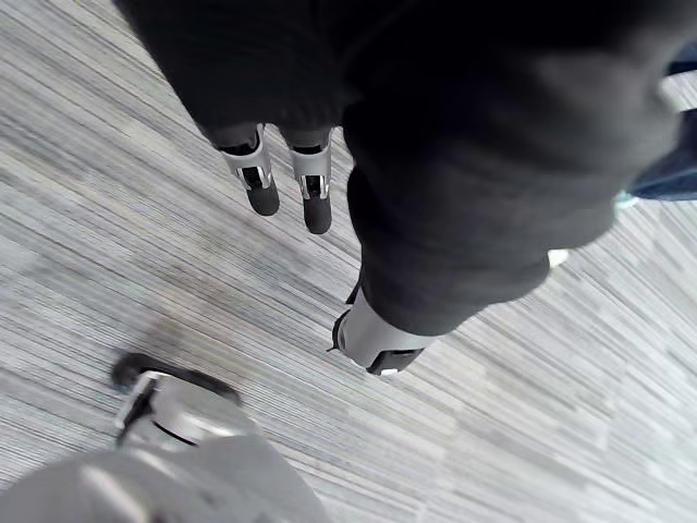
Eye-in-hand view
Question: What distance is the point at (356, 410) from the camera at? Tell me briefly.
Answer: Somewhere near 63.6 cm.

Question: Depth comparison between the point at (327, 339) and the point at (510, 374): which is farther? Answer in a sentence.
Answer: The point at (510, 374) is the more distant one.

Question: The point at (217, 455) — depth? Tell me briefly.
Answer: 22.3 cm or so.

